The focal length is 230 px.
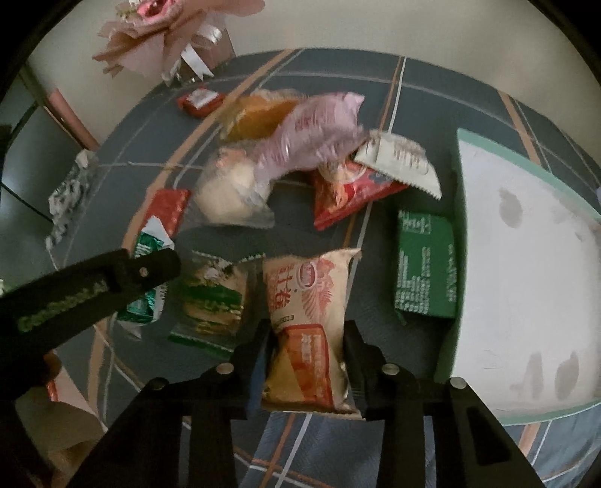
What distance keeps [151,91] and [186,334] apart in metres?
0.670

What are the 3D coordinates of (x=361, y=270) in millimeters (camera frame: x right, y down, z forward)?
(40, 7, 151)

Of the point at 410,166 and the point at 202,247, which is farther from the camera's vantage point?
the point at 202,247

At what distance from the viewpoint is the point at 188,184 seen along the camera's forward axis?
0.684 ft

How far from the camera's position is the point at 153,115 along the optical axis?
0.314 metres

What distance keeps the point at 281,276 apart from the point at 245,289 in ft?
0.122

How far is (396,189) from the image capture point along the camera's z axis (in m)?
0.138

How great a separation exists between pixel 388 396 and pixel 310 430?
8.5 centimetres

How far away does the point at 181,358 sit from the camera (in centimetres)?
14.5

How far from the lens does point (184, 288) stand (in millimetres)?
143

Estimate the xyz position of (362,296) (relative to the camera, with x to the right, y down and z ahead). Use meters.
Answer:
(0.039, 0.023, 0.145)

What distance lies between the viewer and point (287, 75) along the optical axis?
0.272 metres

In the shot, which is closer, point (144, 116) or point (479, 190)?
point (479, 190)

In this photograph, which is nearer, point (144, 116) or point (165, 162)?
point (165, 162)

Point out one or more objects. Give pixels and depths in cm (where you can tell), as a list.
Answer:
- green box (426, 267): 12.0 cm
- white serrated wrapper (402, 161): 13.8 cm
- teal-rimmed white tray (526, 158)
- red chip bag (346, 195): 13.9 cm
- beige-and-orange snack pack (312, 323): 10.0 cm

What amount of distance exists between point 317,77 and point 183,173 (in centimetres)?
23.3

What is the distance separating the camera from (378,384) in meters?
0.069

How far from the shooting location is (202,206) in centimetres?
14.8
